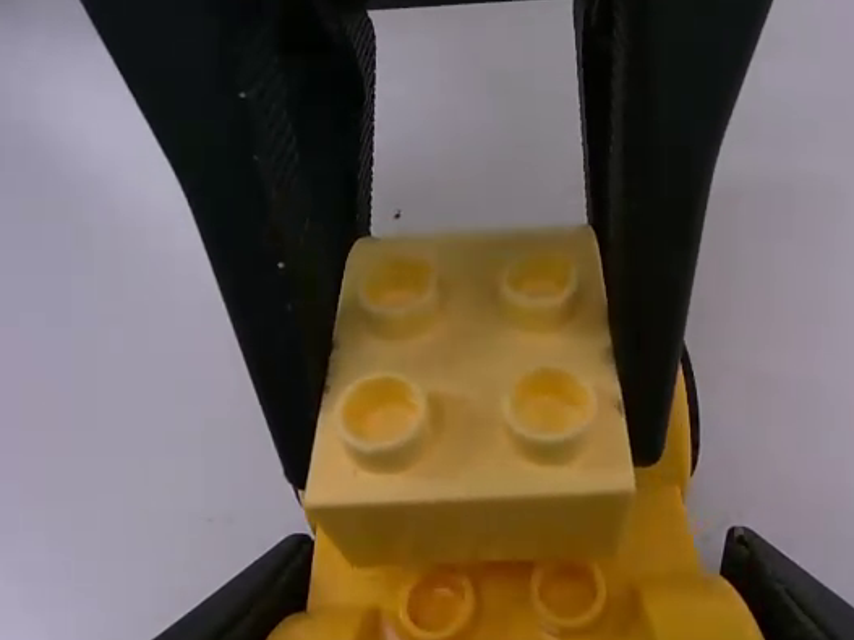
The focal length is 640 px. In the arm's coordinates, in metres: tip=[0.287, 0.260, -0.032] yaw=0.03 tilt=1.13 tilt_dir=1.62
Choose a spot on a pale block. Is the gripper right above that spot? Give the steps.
Pale block: pixel (473, 376)
Going straight down, the gripper lands at: (518, 567)
Gap right in the image ≈ -0.004 m
Gap up in the image ≈ 0.012 m
Image right, in the arm's axes = (cos(yaw), sin(yaw)) = (cos(0.03), sin(0.03)) = (1.000, 0.030)
Image up, in the arm's axes = (-sin(yaw), cos(yaw)) = (-0.030, 1.000)
Move = gap right * image right + gap up * image up = -0.004 * (1.000, 0.030) + 0.012 * (-0.030, 1.000) = (-0.004, 0.012) m
New position = tip + move = (0.287, 0.260) + (-0.004, 0.012) = (0.283, 0.272) m
Length of the move = sqrt((-0.004)^2 + 0.012^2) = 0.013 m
Lined up (within 0.02 m)? 0.013 < 0.02, so yes
